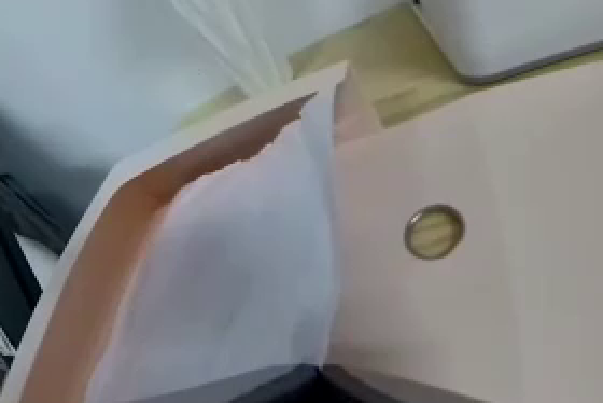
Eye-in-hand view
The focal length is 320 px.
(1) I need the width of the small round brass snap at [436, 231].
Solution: 2.9 cm
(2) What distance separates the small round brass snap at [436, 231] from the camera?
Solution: 15.2 cm
